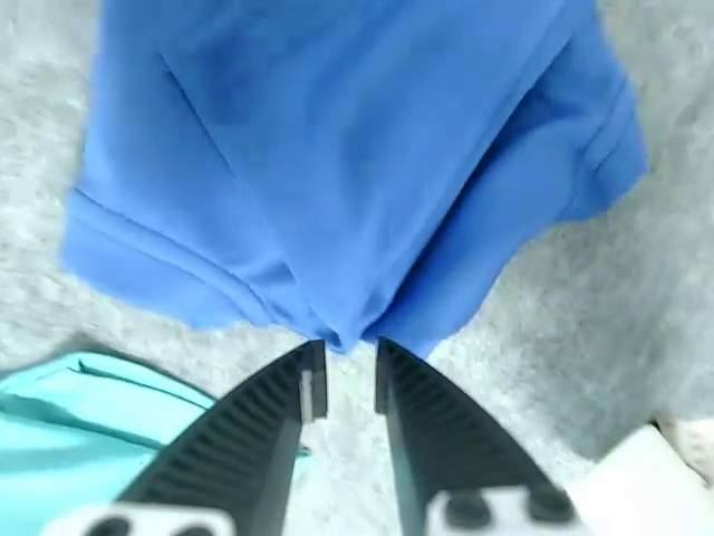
Question: Of the teal shirt @ column 78, row 424 and the blue shirt @ column 357, row 166, which lies nearer to the camera?
Answer: Out of the teal shirt @ column 78, row 424 and the blue shirt @ column 357, row 166, closest to the camera is the blue shirt.

Question: Answer this for the image: the spot at column 469, row 32 closer to the camera than the spot at column 253, row 511?
Answer: no

Question: Which has the lower depth value, the spot at column 247, row 18 or the spot at column 515, row 344?
Answer: When the spot at column 247, row 18 and the spot at column 515, row 344 are compared by distance to the camera, the closer is the spot at column 247, row 18.

Question: Calculate the distance from the blue shirt @ column 357, row 166 to the teal shirt @ column 78, row 424. Use m.
Answer: As the crow flies, the blue shirt @ column 357, row 166 to the teal shirt @ column 78, row 424 is 0.162 m.

Question: how far away is the spot at column 497, row 328 from the camera in this shot
Use m.
Answer: The camera sees the spot at column 497, row 328 at a depth of 0.204 m.

Question: Estimate the distance between the camera and the spot at column 648, row 183. Use m.
Answer: The depth at the spot at column 648, row 183 is 0.173 m.

Question: If you stretched a string from the spot at column 515, row 344 straight to the spot at column 68, row 123, how long would it be, in m?
Answer: The 3D distance between the spot at column 515, row 344 and the spot at column 68, row 123 comes to 0.181 m.

